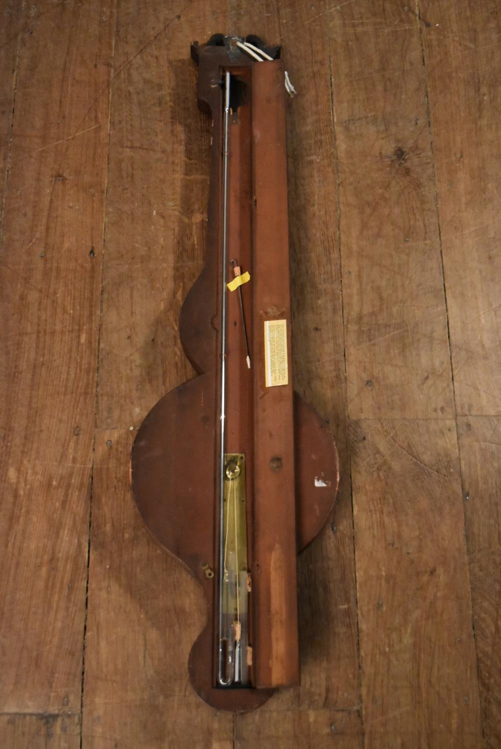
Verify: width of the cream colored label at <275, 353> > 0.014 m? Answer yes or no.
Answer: yes
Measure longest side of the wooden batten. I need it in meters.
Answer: In real life, the wooden batten is about 0.87 m long.
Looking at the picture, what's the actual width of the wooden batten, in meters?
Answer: The wooden batten is roughly 0.05 m across.
